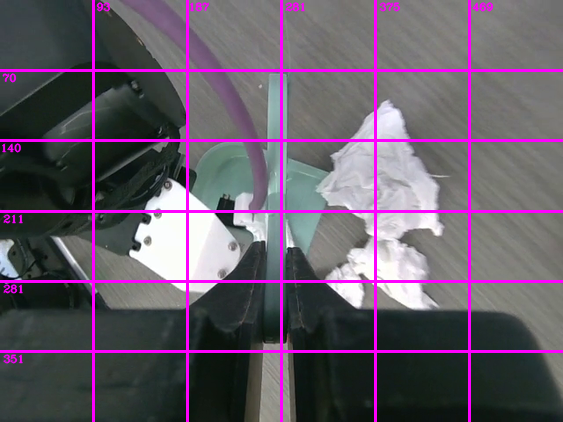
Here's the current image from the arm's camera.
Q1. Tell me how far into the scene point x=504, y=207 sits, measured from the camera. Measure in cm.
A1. 28.8 centimeters

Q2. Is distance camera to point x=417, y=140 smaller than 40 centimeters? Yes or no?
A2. yes

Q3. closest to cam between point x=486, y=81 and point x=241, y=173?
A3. point x=486, y=81

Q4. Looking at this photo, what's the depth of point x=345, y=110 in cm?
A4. 32.5 centimeters

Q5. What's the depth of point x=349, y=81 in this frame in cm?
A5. 32.3 centimeters

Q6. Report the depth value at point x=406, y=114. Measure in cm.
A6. 30.9 centimeters

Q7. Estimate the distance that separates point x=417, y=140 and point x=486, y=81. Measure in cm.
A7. 7.2 centimeters

